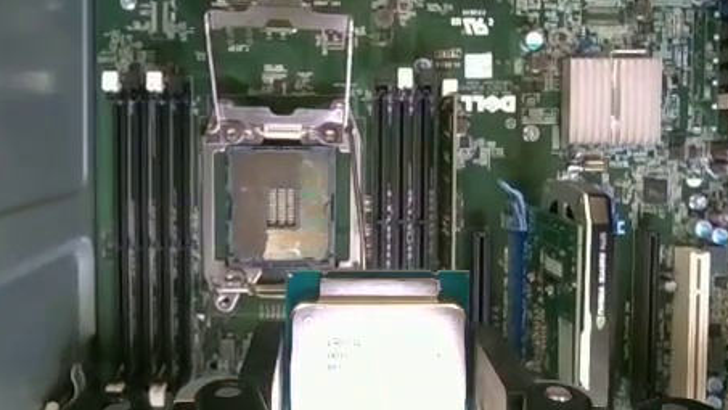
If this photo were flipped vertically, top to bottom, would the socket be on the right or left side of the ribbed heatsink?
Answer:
left
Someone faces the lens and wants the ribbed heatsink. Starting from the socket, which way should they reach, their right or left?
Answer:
left
